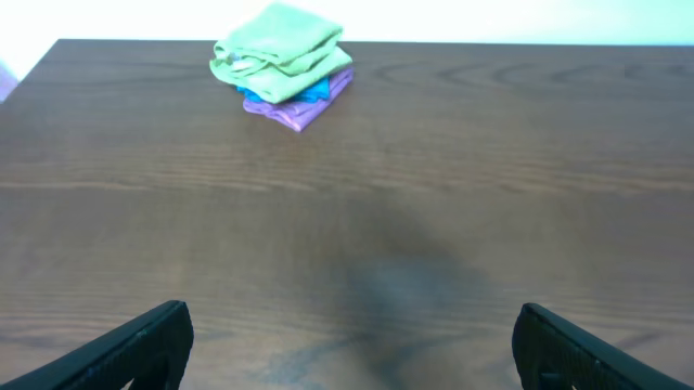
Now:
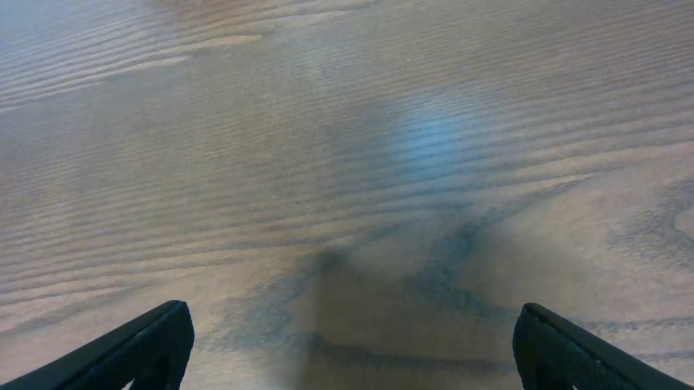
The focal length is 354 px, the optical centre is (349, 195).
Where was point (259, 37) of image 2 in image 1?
[316, 190]
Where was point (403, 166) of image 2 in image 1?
[383, 301]
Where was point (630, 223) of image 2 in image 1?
[486, 364]
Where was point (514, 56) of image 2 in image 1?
[456, 251]
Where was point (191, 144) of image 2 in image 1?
[264, 252]
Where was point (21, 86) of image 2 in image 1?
[156, 173]
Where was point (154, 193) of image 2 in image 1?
[238, 277]
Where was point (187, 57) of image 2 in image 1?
[269, 190]
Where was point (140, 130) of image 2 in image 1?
[233, 232]
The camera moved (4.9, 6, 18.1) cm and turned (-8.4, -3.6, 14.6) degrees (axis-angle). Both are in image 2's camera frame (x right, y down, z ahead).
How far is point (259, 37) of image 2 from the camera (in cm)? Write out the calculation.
In image 1: (316, 190)
Lens distortion: small
With the camera's turn undone = (316, 190) rotated by (8.4, 3.6, -14.6) degrees = (331, 144)
Shift in y = 144 − 37 = 107 px
Pixels from centre = 144 − 195 = -51 px
Depth = (focal length × move down − pixels from centre × move ahead) / shift = (354 × 6 − (-51) × 18.1) / 107 = (2124 − (-923.1)) / 107 = 3047.1 / 107 = 28.5 cm
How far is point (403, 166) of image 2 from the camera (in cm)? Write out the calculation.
In image 1: (383, 301)
Lens distortion: small
With the camera's turn undone = (383, 301) rotated by (8.4, 3.6, -14.6) degrees = (423, 233)
Shift in y = 233 − 166 = 67 px
Pixels from centre = 233 − 195 = 38 px
Depth = (focal length × move down − pixels from centre × move ahead) / shift = (354 × 6 − 38 × 18.1) / 67 = (2124 − 687.8) / 67 = 1436.2 / 67 = 21.4 cm
